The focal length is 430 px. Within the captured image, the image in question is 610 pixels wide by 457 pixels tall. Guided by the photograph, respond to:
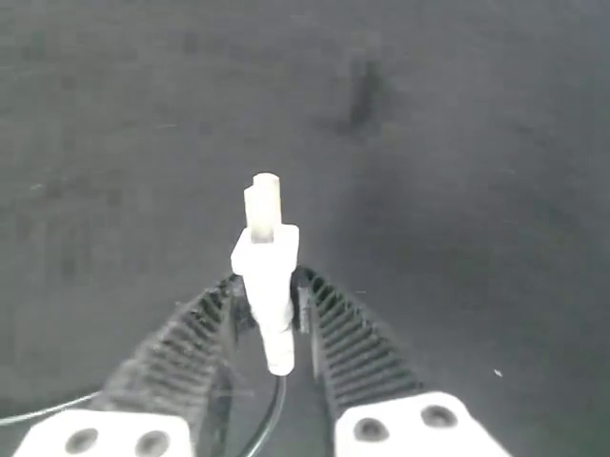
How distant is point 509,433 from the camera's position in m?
0.179

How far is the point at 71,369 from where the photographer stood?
0.553 ft

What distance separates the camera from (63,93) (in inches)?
6.63

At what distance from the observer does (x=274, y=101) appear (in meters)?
0.173

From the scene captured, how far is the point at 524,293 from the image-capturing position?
0.588 ft

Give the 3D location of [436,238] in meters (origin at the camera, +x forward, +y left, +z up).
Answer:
(0.177, -0.056, -0.006)

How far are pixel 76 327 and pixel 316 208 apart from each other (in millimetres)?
104

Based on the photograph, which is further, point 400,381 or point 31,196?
point 31,196

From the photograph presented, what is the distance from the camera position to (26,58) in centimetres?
16.7

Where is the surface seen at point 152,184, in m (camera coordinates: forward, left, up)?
(0.170, 0.058, 0.015)

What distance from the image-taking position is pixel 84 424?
0.076 meters

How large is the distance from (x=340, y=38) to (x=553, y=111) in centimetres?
9.3

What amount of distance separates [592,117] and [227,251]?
0.527ft

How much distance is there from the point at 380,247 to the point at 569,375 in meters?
0.096

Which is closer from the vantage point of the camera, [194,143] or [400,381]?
[400,381]

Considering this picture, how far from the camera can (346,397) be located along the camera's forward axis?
0.086 meters

